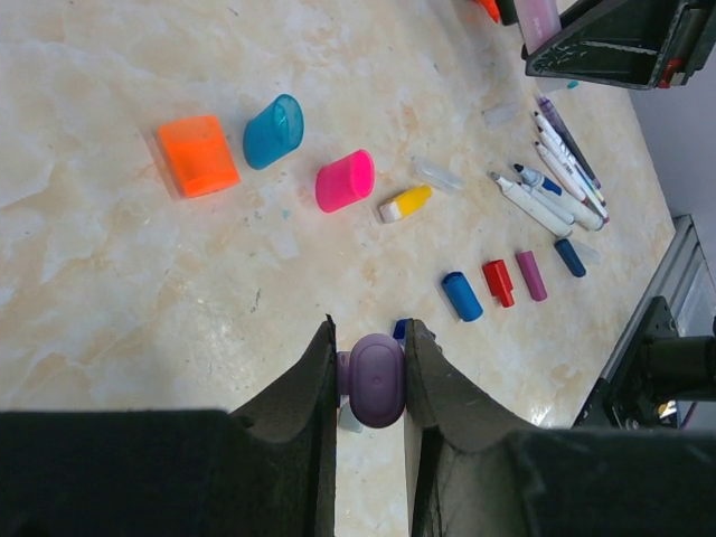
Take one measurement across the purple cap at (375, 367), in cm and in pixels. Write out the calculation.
True size ~ 2.3 cm
Edge pixels: (375, 333), (375, 427)
Size in the image = 427 - 333 = 94 px
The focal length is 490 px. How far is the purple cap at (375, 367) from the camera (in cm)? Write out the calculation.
Depth = focal length * true size / size in the image = 490 * 2.3 / 94 = 12.0 cm
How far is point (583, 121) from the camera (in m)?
0.503
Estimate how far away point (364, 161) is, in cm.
24.4
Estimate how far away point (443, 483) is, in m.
0.065
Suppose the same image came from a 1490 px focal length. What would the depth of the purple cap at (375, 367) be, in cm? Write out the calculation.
Depth = focal length * true size / size in the image = 1490 * 2.3 / 94 = 36.5 cm
